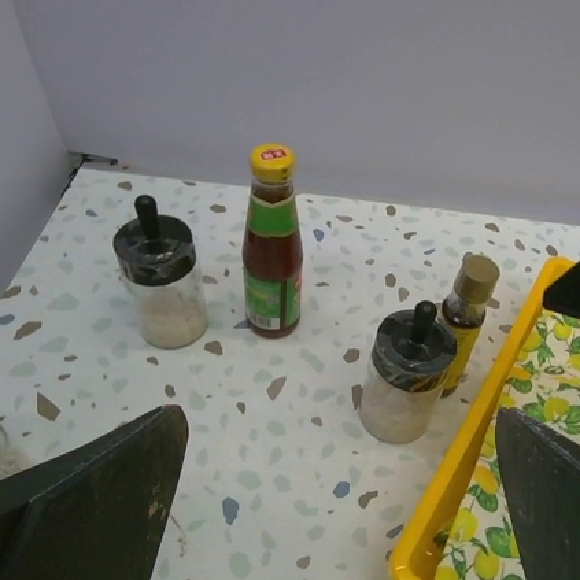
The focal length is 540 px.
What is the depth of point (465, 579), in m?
0.370
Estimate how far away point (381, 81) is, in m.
0.589
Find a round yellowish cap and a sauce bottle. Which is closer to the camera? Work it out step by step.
Round yellowish cap: pixel (273, 161), depth: about 38.5 cm
Sauce bottle: pixel (273, 246), depth: about 43.3 cm
Depths: 38.5 < 43.3
Answer: round yellowish cap
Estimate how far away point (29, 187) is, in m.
0.599
